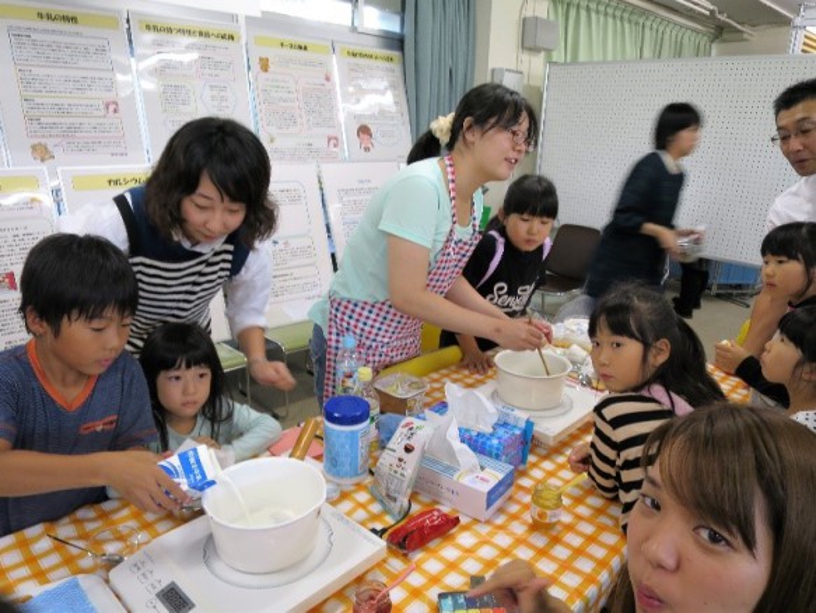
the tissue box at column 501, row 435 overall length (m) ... 0.2
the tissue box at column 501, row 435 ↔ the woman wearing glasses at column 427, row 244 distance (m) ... 0.5
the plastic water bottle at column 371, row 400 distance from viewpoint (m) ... 1.6
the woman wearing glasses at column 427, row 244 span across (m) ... 0.5
